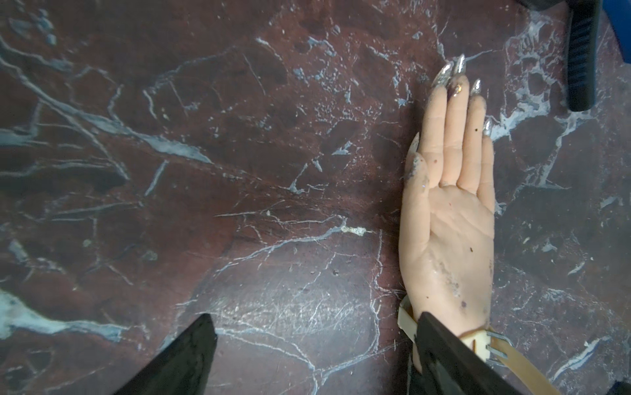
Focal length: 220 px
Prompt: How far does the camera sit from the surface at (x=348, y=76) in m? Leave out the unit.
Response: 0.157

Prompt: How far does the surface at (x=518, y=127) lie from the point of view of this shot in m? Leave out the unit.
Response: 0.211

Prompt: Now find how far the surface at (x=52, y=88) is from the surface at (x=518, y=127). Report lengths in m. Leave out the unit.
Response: 0.342

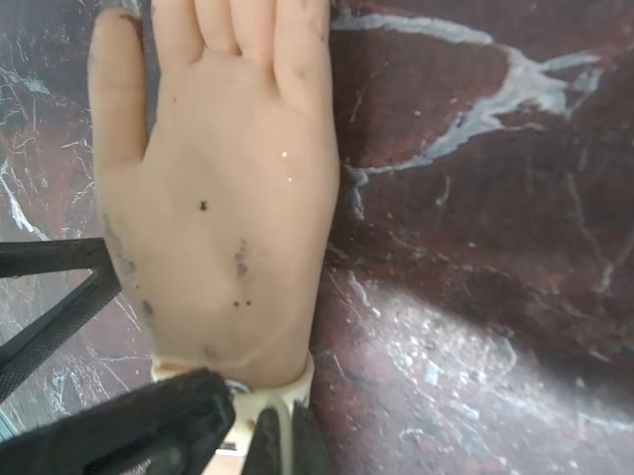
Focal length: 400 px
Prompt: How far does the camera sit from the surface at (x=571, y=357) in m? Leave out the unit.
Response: 0.104

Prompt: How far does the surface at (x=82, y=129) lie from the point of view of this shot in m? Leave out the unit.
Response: 0.208

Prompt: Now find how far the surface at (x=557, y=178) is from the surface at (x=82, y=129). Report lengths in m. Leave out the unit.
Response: 0.222

